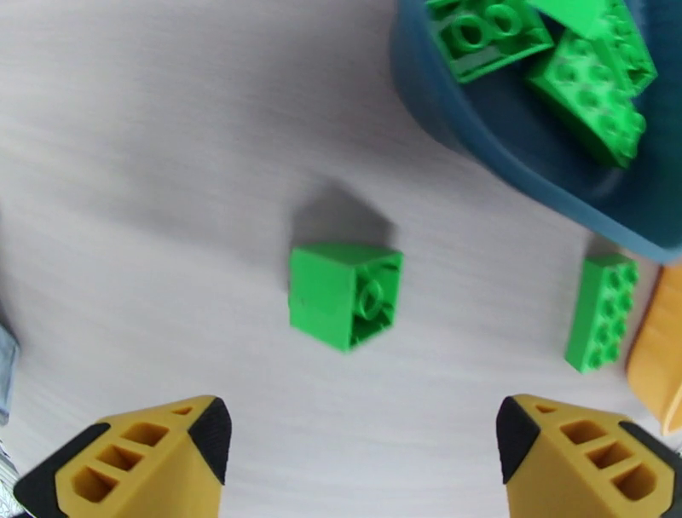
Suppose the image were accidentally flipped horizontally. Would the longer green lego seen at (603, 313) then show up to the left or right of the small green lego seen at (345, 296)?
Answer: left
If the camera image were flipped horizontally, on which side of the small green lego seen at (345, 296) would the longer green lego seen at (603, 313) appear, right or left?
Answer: left
